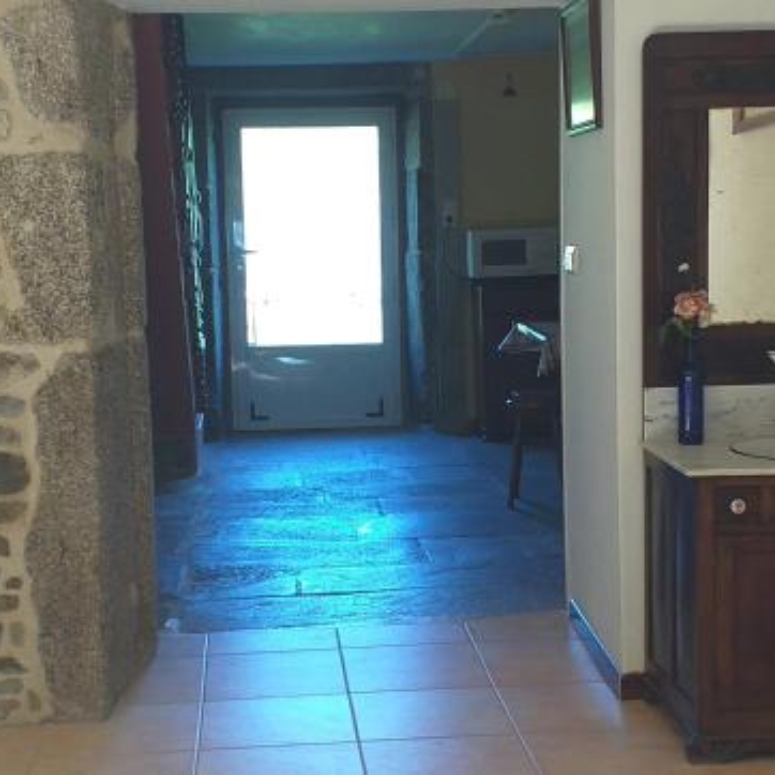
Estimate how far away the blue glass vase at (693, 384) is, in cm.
371.9
